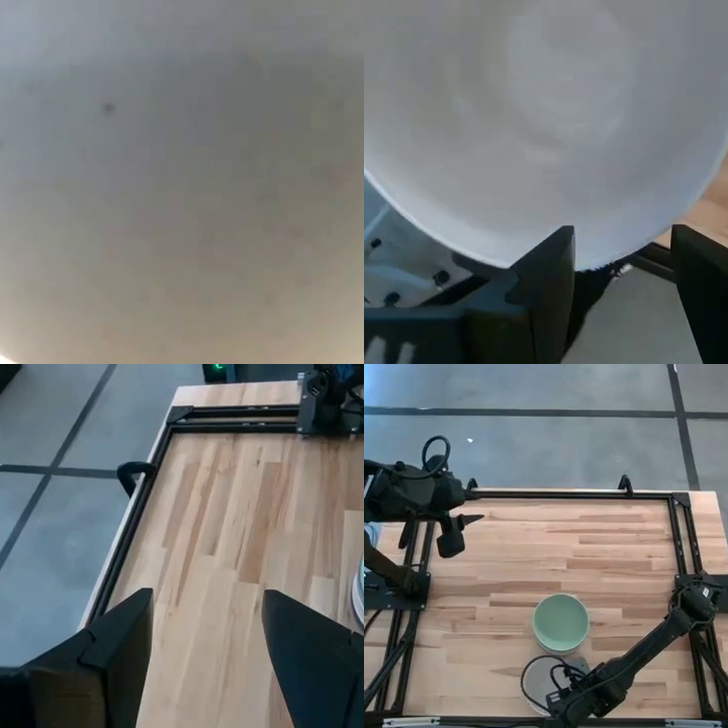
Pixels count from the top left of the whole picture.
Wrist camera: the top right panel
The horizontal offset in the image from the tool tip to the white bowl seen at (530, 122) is 0.047 m to the left.
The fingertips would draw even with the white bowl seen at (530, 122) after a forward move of 0.088 m.
